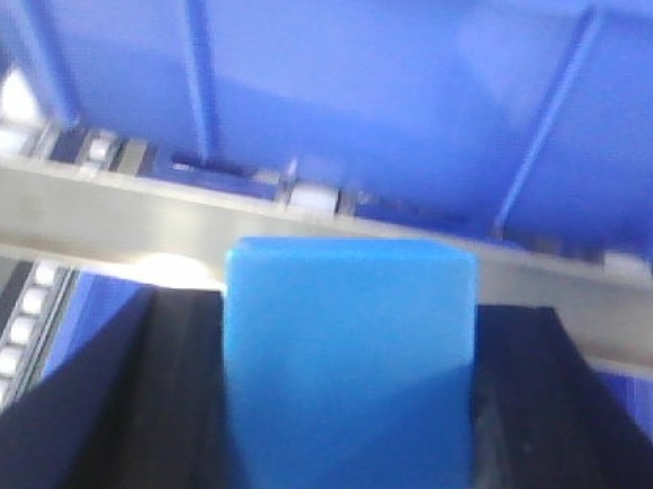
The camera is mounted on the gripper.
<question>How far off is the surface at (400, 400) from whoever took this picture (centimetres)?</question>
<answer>10.4cm from the camera.</answer>
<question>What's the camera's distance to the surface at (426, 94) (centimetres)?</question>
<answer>The surface at (426, 94) sits about 28.5cm away.</answer>
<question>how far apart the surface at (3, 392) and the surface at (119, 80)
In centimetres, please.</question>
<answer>Estimated: 67.8cm.</answer>
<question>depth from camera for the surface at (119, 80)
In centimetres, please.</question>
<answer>32.8cm or so.</answer>
